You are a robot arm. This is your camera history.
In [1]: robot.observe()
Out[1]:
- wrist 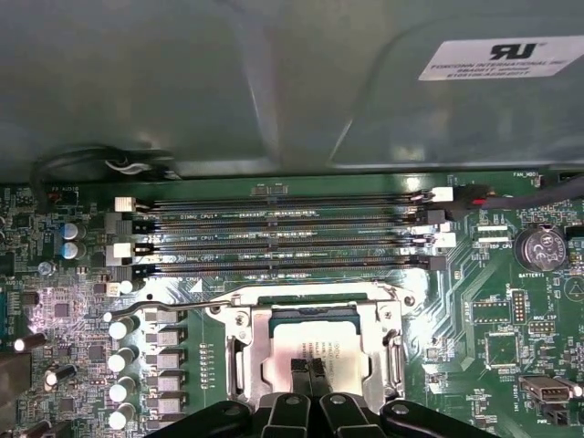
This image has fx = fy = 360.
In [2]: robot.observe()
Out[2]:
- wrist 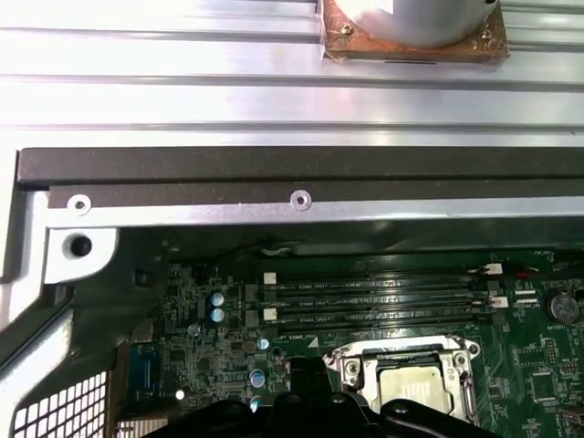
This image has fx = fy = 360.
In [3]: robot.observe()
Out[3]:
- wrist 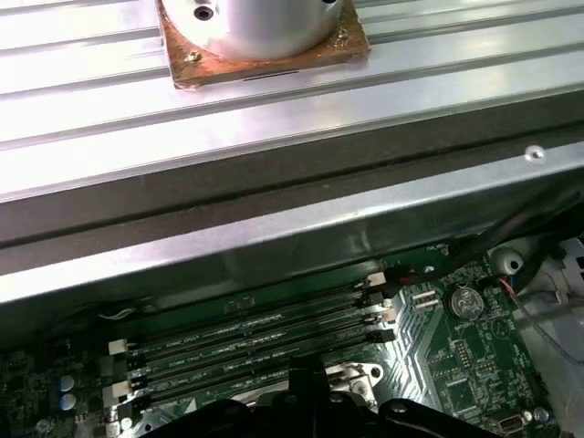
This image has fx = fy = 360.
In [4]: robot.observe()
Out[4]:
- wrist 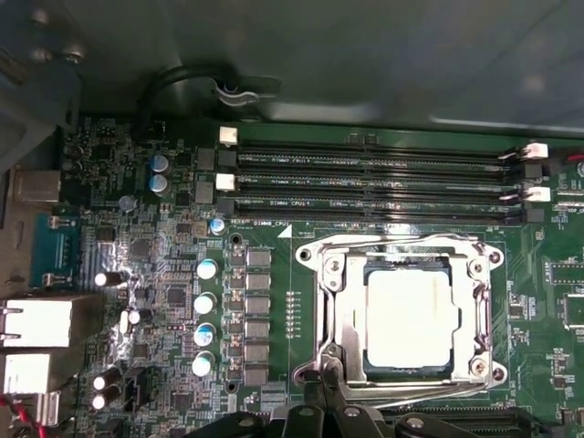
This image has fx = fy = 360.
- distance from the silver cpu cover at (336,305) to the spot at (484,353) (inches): 3
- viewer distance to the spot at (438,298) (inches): 6
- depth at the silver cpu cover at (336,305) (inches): 6
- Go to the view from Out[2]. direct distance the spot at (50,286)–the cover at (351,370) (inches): 7
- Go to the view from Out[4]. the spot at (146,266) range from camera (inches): 6
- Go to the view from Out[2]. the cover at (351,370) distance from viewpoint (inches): 9
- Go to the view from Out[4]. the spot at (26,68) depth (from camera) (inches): 4
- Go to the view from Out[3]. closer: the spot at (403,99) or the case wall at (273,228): case wall at (273,228)
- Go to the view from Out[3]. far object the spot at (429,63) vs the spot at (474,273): spot at (429,63)
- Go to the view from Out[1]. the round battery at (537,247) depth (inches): 7
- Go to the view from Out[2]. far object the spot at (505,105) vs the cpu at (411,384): spot at (505,105)
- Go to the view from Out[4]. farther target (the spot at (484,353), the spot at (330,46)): spot at (484,353)
